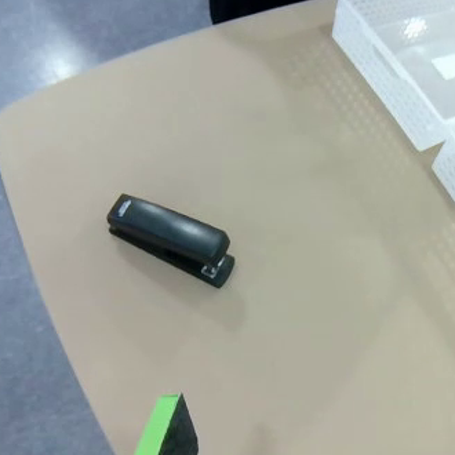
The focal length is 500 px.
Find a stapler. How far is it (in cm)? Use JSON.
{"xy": [171, 239], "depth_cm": 40.6}
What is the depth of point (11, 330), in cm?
126.9
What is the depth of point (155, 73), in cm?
52.8
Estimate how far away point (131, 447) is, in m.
0.39
